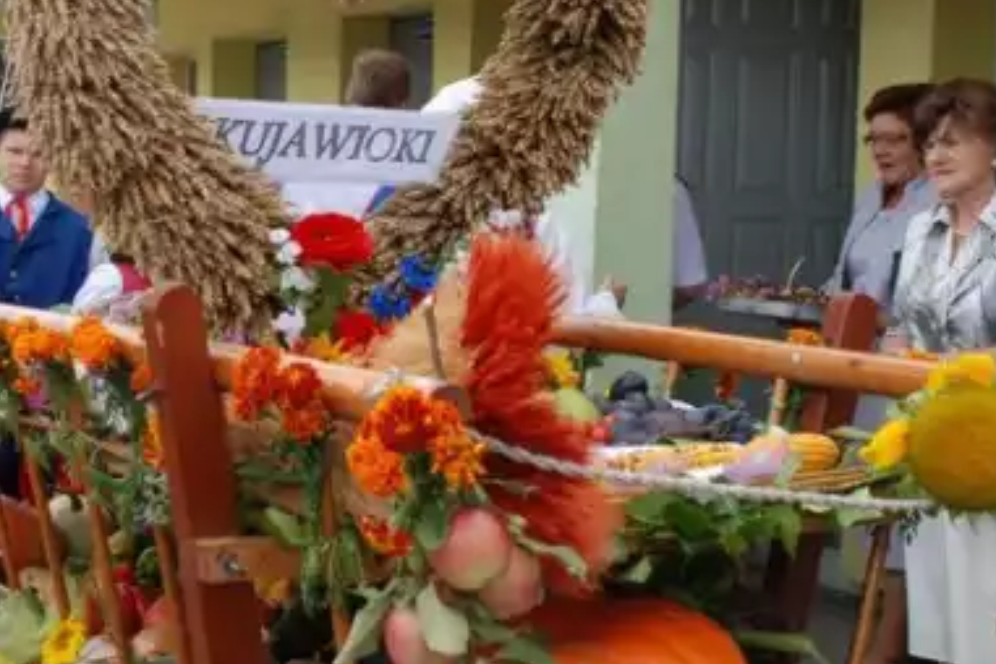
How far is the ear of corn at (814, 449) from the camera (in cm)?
218.0
